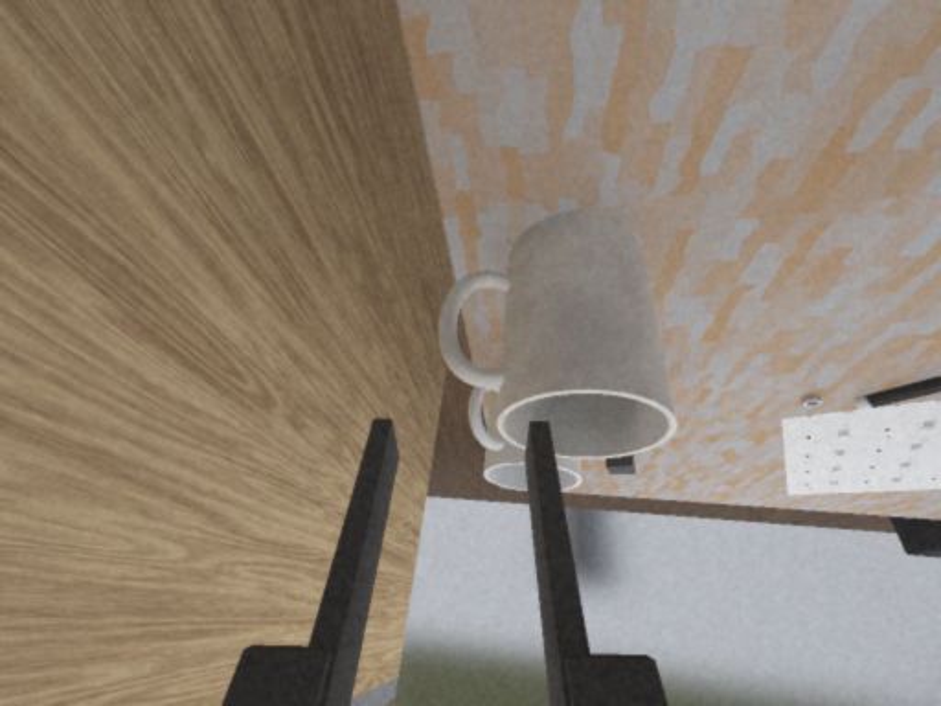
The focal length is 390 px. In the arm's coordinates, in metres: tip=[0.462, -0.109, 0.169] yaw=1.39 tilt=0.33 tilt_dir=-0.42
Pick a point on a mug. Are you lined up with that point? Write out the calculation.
Mug: at (574, 339)
Where the gripper would land: (493, 171)
Offset right in the picture ≈ 0.043 m
Offset up in the picture ≈ -0.022 m
Picture right, in the arm's axes = (cos(yaw), sin(yaw)) = (cos(1.39), sin(1.39)) = (0.180, 0.984)
Picture up, in the arm's axes = (-sin(yaw), cos(yaw)) = (-0.984, 0.180)
Move = offset right × picture right + offset up × picture up = 0.043 × (0.180, 0.984) + (-0.022) × (-0.984, 0.180) = (0.029, 0.038) m
Goal = tip + move = (0.462, -0.109) + (0.029, 0.038) = (0.491, -0.071) m
Length of the move = √(0.029² + 0.038²) = 0.048 m
Lined up (within 0.02 m)? 0.048 ≥ 0.02, so no
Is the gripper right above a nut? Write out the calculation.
Nut: at (811, 399)
Where the gripper would land: (493, 171)
Offset right in the picture ≈ 0.293 m
Offset up in the picture ≈ -0.200 m
Picture right, in the arm's axes = (cos(yaw), sin(yaw)) = (cos(1.39), sin(1.39)) = (0.180, 0.984)
Picture up, in the arm's axes = (-sin(yaw), cos(yaw)) = (-0.984, 0.180)
Move = offset right × picture right + offset up × picture up = 0.293 × (0.180, 0.984) + (-0.200) × (-0.984, 0.180) = (0.250, 0.252) m
Goal = tip + move = (0.462, -0.109) + (0.250, 0.252) = (0.712, 0.143) m
Length of the move = √(0.250² + 0.252²) = 0.355 m
Lined up (within 0.02 m)? 0.355 ≥ 0.02, so no
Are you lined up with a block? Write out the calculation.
Block: at (622, 466)
Where the gripper would land: (493, 171)
Offset right in the picture ≈ 0.171 m
Offset up in the picture ≈ -0.352 m
Picture right, in the arm's axes = (cos(yaw), sin(yaw)) = (cos(1.39), sin(1.39)) = (0.180, 0.984)
Picture up, in the arm's axes = (-sin(yaw), cos(yaw)) = (-0.984, 0.180)
Move = offset right × picture right + offset up × picture up = 0.171 × (0.180, 0.984) + (-0.352) × (-0.984, 0.180) = (0.377, 0.105) m
Goal = tip + move = (0.462, -0.109) + (0.377, 0.105) = (0.839, -0.004) m
Length of the move = √(0.377² + 0.105²) = 0.391 m
Lined up (within 0.02 m)? 0.391 ≥ 0.02, so no
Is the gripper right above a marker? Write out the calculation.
Marker: at (899, 394)
Where the gripper would land: (493, 171)
Offset right in the picture ≈ 0.344 m
Offset up in the picture ≈ -0.174 m
Picture right, in the arm's axes = (cos(yaw), sin(yaw)) = (cos(1.39), sin(1.39)) = (0.180, 0.984)
Picture up, in the arm's axes = (-sin(yaw), cos(yaw)) = (-0.984, 0.180)
Move = offset right × picture right + offset up × picture up = 0.344 × (0.180, 0.984) + (-0.174) × (-0.984, 0.180) = (0.233, 0.307) m
Goal = tip + move = (0.462, -0.109) + (0.233, 0.307) = (0.695, 0.198) m
Length of the move = √(0.233² + 0.307²) = 0.385 m
Lined up (within 0.02 m)? 0.385 ≥ 0.02, so no
